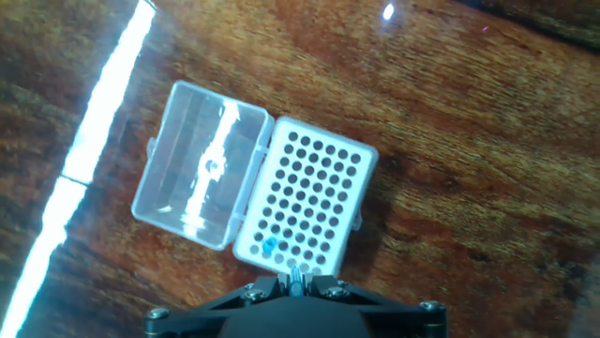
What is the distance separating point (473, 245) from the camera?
0.387m

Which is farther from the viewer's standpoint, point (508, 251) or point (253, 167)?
point (508, 251)

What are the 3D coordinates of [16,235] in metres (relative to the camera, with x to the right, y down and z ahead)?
(-0.269, 0.065, 0.398)

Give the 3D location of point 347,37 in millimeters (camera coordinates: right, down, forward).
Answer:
(41, -117, 388)

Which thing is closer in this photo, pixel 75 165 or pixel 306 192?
pixel 306 192

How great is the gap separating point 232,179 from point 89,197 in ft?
0.441

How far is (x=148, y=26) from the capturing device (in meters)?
0.392

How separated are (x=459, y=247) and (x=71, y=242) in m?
0.359

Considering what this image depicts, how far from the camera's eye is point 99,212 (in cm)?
39.6

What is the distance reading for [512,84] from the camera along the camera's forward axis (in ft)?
1.261

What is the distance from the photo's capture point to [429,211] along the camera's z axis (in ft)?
1.273

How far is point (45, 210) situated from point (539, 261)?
0.457 meters

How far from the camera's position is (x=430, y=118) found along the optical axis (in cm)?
38.7

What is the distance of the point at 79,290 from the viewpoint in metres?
0.398

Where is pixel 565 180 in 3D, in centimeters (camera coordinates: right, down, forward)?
(23.7, 1.4, 38.4)

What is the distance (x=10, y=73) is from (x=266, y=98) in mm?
240

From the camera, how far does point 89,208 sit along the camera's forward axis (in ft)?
1.299

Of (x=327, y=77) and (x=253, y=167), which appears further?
(x=327, y=77)

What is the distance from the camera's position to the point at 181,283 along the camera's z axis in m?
0.395

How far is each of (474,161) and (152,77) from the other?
12.02 inches

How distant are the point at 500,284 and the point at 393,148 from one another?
156 millimetres
